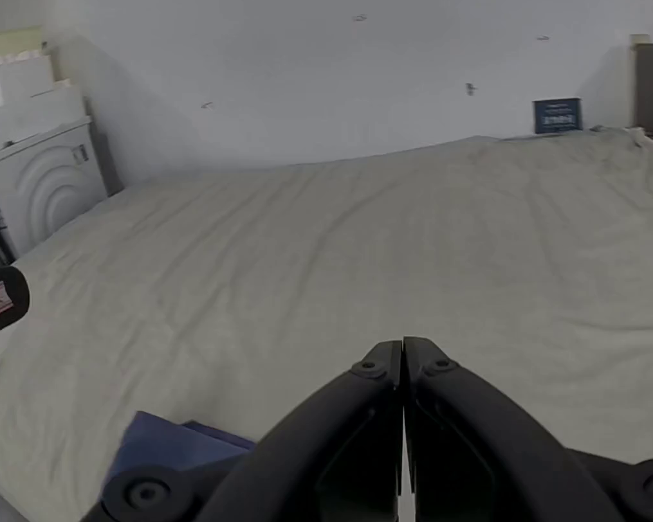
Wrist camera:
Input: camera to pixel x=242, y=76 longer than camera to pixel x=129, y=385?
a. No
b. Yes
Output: b
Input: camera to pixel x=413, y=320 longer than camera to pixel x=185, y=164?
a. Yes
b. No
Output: b
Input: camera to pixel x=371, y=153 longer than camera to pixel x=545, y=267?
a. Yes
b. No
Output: a
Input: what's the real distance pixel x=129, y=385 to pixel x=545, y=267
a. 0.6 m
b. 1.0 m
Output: a
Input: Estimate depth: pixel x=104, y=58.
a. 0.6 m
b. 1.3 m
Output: b
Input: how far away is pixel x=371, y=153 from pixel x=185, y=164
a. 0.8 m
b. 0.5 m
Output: a
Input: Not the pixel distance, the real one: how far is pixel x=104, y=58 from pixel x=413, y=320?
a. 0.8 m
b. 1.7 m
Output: b
